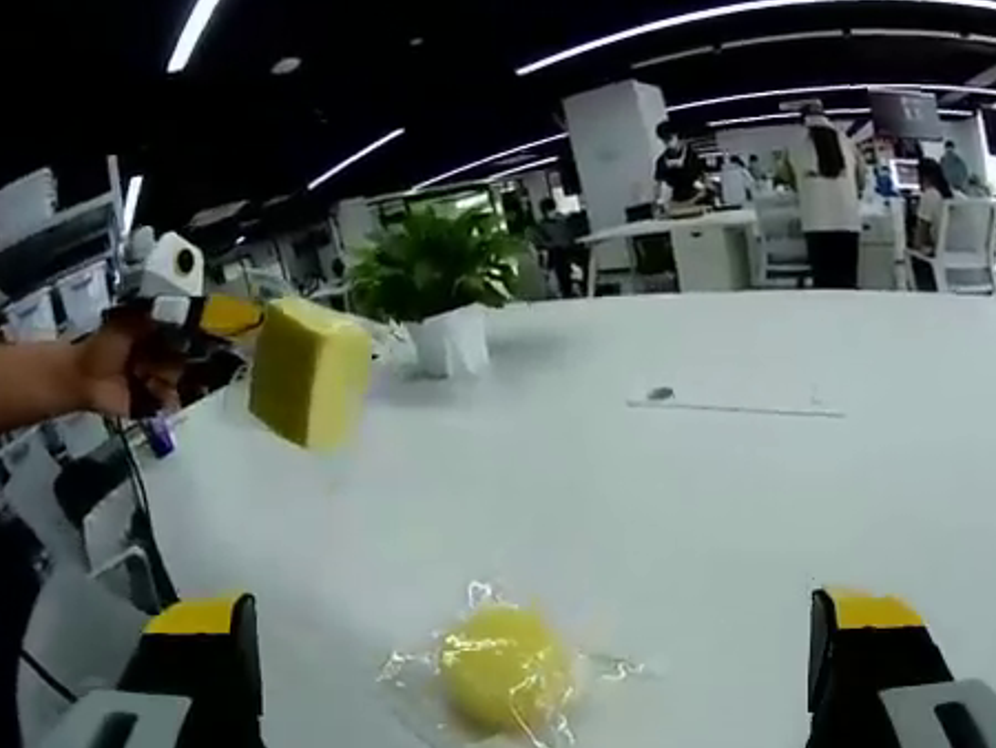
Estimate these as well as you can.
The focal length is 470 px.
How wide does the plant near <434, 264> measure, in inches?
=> 7.3 in.
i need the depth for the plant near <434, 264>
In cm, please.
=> 79.5 cm.
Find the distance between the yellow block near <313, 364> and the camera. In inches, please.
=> 10.4 in.
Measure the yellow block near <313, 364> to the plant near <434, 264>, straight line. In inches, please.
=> 22.6 in.
